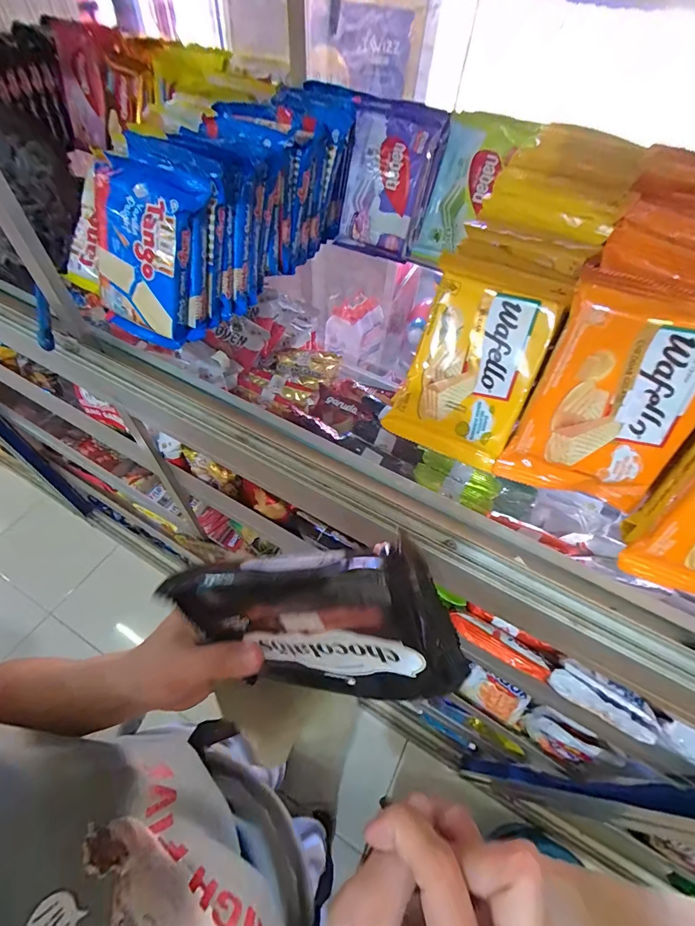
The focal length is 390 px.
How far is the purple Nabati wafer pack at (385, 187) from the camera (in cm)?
45.5
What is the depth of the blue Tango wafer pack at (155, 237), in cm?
34.9
